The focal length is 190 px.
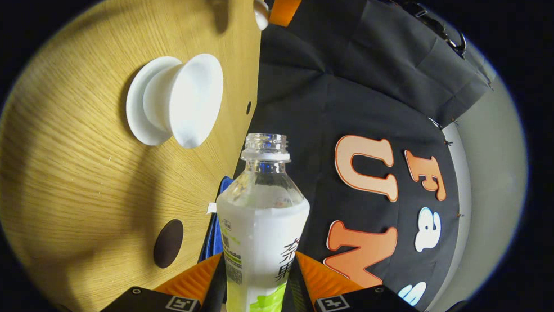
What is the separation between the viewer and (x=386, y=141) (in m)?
0.657

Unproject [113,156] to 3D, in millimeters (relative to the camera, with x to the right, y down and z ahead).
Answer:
(-106, -4, 81)

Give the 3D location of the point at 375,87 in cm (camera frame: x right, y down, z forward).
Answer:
(49.6, -39.3, 72.9)

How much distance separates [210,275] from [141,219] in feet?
0.304

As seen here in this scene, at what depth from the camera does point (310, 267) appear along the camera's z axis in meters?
0.100

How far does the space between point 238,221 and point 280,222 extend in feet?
0.070

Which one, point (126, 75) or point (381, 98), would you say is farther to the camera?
point (381, 98)

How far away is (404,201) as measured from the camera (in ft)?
1.731

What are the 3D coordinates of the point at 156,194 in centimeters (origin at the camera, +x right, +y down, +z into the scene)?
(-12.0, 4.1, 14.5)

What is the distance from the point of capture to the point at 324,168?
0.573 meters

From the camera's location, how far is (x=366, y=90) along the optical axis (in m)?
0.718

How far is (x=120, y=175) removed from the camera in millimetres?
90

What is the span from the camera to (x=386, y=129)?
2.209 feet

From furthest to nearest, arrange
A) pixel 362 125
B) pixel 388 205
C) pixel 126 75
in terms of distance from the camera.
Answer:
pixel 362 125 → pixel 388 205 → pixel 126 75

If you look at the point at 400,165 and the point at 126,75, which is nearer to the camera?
the point at 126,75

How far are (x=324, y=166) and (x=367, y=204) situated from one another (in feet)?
0.673

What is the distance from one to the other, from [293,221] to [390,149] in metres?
0.727

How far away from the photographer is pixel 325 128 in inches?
25.80

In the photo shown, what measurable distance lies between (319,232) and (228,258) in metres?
0.436

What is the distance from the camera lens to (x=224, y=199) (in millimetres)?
90

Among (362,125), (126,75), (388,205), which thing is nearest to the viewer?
(126,75)

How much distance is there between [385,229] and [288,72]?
29.99 inches

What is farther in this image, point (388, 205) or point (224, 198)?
point (388, 205)
